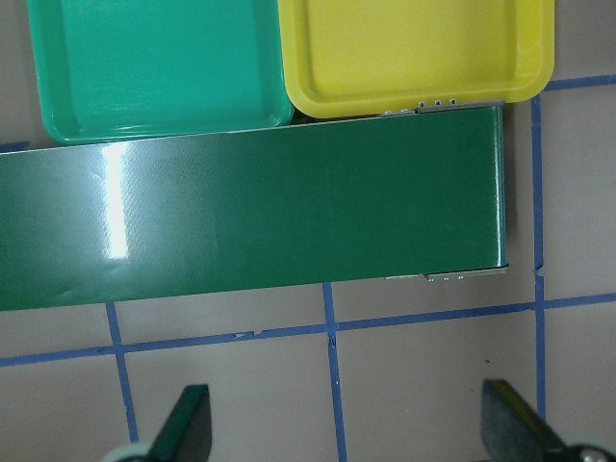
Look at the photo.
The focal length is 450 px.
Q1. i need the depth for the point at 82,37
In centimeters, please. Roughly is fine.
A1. About 46 cm from the camera.

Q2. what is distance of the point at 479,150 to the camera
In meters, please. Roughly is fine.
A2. 0.41 m.

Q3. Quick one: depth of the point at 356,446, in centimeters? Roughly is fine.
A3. About 54 cm from the camera.

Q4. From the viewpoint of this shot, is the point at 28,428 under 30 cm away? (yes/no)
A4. No

